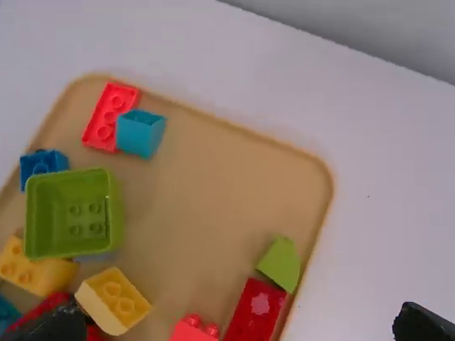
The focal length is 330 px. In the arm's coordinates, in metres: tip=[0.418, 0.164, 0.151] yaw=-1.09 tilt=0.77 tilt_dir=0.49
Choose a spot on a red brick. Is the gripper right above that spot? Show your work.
Red brick: at (252, 327)
Where the gripper would land: (239, 312)
Gap right in the picture ≈ 0.009 m
Gap up in the picture ≈ -0.010 m
Picture right, in the arm's axes = (cos(yaw), sin(yaw)) = (cos(-1.09), sin(-1.09)) = (0.462, -0.887)
Picture up, in the arm's axes = (-sin(yaw), cos(yaw)) = (0.887, 0.462)
Move = gap right × picture right + gap up × picture up = 0.009 × (0.462, -0.887) + (-0.010) × (0.887, 0.462) = (-0.005, -0.013) m
Goal = tip + move = (0.418, 0.164) + (-0.005, -0.013) = (0.413, 0.151) m
Length of the move = √((-0.005)² + (-0.013)²) = 0.014 m
Lined up (within 0.02 m)? 0.014 < 0.02, so yes
